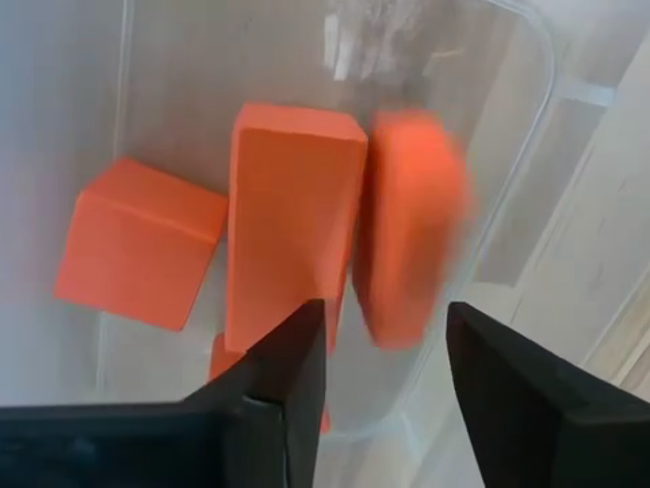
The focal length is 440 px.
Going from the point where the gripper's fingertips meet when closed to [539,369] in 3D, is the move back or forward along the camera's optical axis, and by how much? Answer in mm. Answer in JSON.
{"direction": "back", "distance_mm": 40}

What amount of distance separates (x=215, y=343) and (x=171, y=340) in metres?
0.019

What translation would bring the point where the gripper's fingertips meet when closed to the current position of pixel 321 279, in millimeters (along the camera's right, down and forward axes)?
(-20, -11, 4)

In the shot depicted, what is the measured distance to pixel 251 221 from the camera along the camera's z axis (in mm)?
102

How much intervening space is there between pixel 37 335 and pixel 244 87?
4.21 inches

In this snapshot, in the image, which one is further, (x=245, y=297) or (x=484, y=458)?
(x=245, y=297)

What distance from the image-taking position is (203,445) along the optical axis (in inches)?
1.54

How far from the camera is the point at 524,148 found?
0.142m

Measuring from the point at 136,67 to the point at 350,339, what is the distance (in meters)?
0.114

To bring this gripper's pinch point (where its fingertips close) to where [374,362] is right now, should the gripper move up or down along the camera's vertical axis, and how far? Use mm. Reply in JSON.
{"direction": "down", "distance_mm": 28}

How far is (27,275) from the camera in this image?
0.141 meters

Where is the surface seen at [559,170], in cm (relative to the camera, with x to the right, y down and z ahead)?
(8.3, -2.6, 14.7)

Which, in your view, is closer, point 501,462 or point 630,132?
point 501,462

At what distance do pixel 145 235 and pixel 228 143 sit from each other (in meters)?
0.039

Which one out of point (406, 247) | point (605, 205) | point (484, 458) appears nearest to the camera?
point (484, 458)

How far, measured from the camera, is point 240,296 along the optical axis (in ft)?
0.363

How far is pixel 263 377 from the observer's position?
6.9 centimetres

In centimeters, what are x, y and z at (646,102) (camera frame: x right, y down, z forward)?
(10.9, -4.8, 13.9)

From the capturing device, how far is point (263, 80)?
122 mm

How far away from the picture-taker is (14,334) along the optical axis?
150 millimetres

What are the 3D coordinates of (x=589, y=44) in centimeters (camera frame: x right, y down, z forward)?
(8.2, -6.2, 12.8)

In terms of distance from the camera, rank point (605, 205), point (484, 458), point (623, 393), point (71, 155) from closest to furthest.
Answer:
point (623, 393)
point (484, 458)
point (71, 155)
point (605, 205)

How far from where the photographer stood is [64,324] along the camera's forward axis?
15.0 cm

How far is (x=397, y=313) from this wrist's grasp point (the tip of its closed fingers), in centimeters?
0.7

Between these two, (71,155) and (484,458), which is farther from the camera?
(71,155)

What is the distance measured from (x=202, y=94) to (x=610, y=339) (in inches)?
7.86

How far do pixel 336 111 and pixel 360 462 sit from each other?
0.537ft
